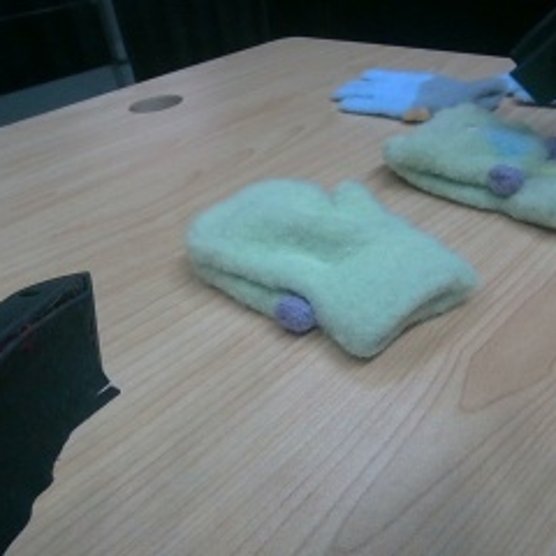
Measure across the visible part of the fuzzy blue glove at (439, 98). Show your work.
Real size ≈ 12.3 cm
Edge pixels: (337, 92), (499, 102)
Size in pixels = sqrt((499 - 337)^2 + (102 - 92)^2) = 162 px
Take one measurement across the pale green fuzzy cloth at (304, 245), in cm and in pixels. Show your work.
Real size ≈ 10.5 cm
Edge pixels: (220, 203), (440, 313)
Size in pixels = sqrt((440 - 220)^2 + (313 - 203)^2) = 246 px
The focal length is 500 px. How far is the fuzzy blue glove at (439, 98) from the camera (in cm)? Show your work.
Depth = focal length * real size / size in pixels = 500 * 12.3 / 162 = 38.0 cm
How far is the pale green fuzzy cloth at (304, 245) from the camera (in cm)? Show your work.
Depth = focal length * real size / size in pixels = 500 * 10.5 / 246 = 21.3 cm
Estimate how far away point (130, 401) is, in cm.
17.2
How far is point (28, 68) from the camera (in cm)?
142.4
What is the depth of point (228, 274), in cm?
21.0
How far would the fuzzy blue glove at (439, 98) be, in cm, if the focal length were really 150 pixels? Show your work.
Depth = focal length * real size / size in pixels = 150 * 12.3 / 162 = 11.4 cm
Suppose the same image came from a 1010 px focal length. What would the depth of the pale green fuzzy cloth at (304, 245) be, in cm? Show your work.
Depth = focal length * real size / size in pixels = 1010 * 10.5 / 246 = 43.1 cm
